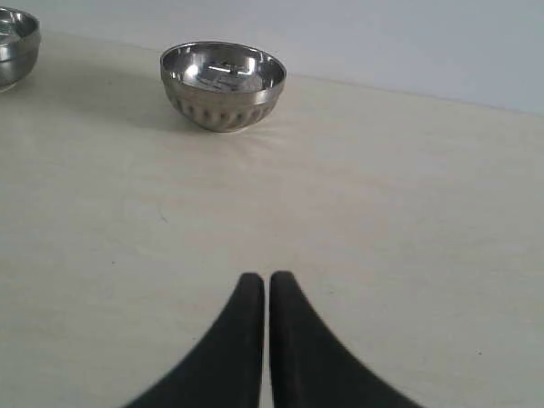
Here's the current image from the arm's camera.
1. Camera distance of the point at [478, 292]?
The point at [478, 292] lies at roughly 35.3 cm from the camera.
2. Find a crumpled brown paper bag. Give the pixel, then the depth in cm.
I can't find the crumpled brown paper bag in this picture.
3. what depth is the point at [266, 220] at
The point at [266, 220] is at a depth of 38.4 cm.
